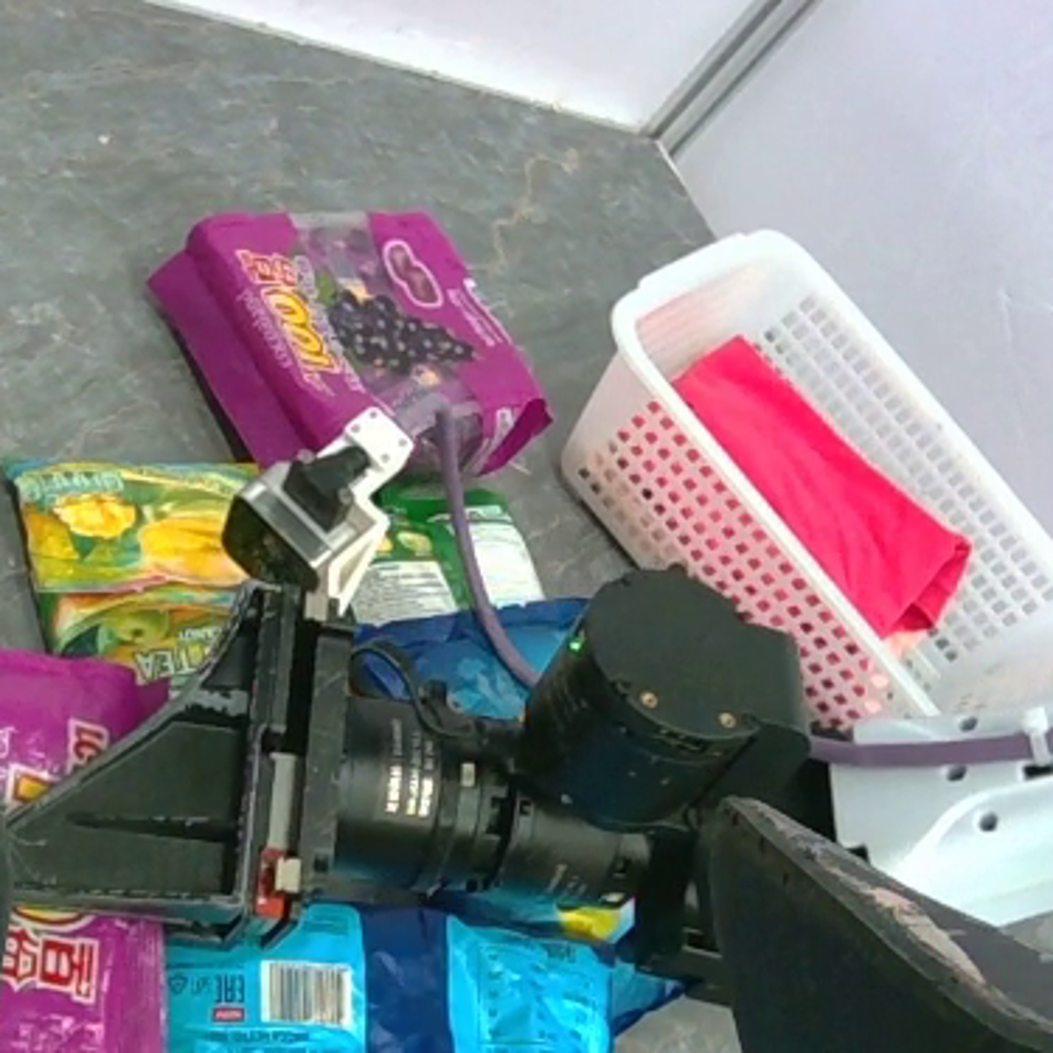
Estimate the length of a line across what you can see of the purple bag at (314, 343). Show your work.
Actual size ≈ 16.9 cm
Edge pixels: (183, 343), (512, 343)
Size in pixels = 512 - 183 = 329 px
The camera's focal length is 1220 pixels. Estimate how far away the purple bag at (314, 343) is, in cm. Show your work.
Depth = focal length × actual size / size in pixels = 1220 × 16.9 / 329 = 62.7 cm
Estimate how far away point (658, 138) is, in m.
1.034
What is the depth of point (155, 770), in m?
0.344
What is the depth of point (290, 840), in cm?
33.6
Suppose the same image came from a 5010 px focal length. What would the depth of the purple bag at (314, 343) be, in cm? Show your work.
Depth = focal length × actual size / size in pixels = 5010 × 16.9 / 329 = 257.4 cm
